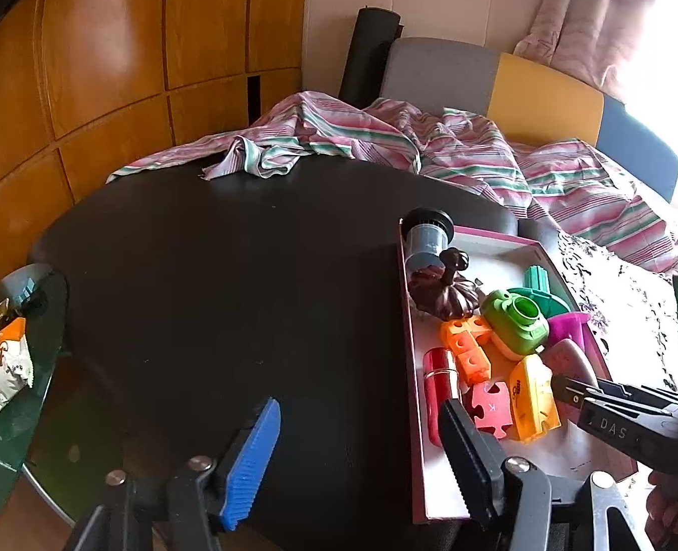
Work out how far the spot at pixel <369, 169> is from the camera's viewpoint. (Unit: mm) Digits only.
556
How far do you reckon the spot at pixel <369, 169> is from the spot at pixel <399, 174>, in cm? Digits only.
5.7
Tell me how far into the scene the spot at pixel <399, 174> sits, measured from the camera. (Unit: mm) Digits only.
548
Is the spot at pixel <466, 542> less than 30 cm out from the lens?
yes
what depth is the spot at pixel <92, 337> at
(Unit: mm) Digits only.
249
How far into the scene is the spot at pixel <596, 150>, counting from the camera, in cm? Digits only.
62.3
